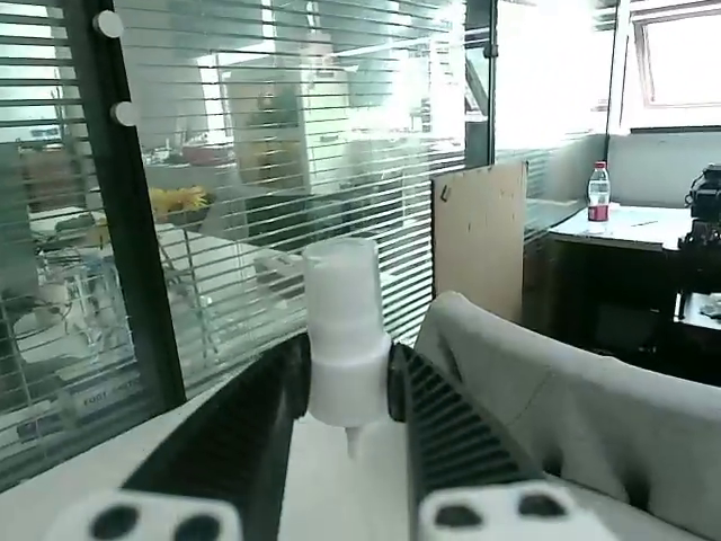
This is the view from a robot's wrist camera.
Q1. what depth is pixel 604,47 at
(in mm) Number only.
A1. 1578

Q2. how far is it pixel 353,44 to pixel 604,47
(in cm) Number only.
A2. 110.4

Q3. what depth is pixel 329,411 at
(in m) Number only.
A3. 0.133

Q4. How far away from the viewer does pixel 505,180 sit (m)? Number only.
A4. 1.269

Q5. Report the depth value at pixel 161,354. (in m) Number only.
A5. 0.723

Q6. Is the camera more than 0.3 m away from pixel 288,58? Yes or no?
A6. yes

